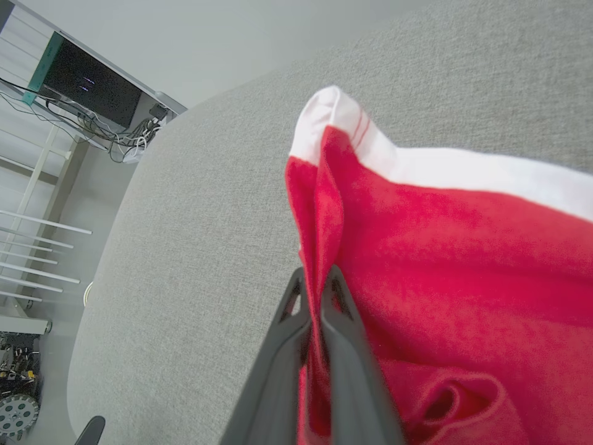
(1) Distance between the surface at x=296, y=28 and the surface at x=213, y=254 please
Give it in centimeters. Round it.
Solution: Approximately 57 cm.
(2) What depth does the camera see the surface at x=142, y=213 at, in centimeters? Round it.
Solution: Approximately 43 cm.
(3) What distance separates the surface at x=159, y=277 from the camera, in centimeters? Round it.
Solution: Approximately 32 cm.
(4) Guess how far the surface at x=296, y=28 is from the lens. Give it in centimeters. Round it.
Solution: Approximately 65 cm.
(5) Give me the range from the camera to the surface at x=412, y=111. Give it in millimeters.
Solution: Approximately 185 mm.
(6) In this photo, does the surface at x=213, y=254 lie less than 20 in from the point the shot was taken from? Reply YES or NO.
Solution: YES.
